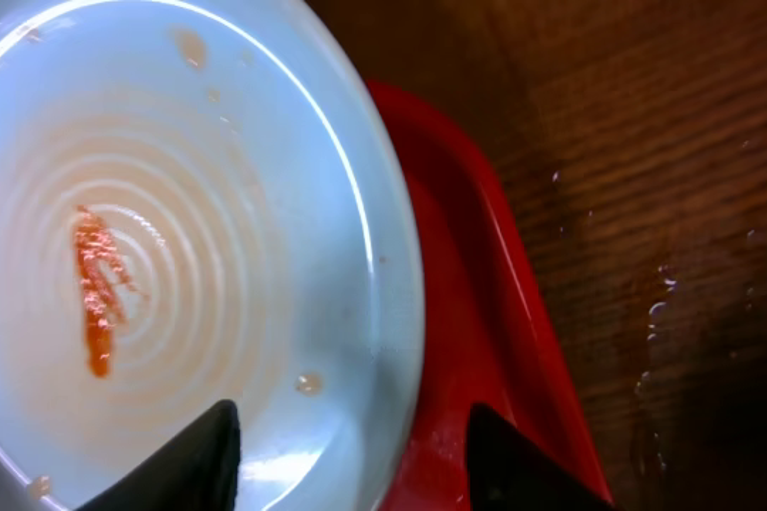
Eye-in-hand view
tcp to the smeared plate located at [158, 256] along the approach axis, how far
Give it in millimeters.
39 millimeters more.
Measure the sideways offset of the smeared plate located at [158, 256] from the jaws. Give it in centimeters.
Should be 5.2 centimeters left.
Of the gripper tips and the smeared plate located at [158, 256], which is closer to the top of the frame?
The smeared plate located at [158, 256] is closer to the top edge than the gripper tips.
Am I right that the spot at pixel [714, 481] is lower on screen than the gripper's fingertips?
Yes.
